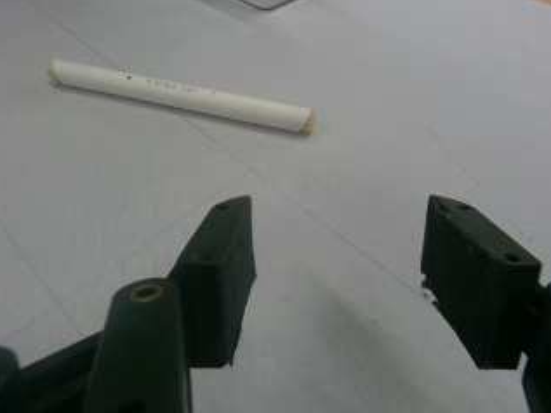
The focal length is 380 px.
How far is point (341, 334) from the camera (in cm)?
13.2
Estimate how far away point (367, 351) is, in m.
0.129
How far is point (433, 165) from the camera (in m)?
0.186
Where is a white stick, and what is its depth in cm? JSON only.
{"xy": [207, 101], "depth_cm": 19.1}
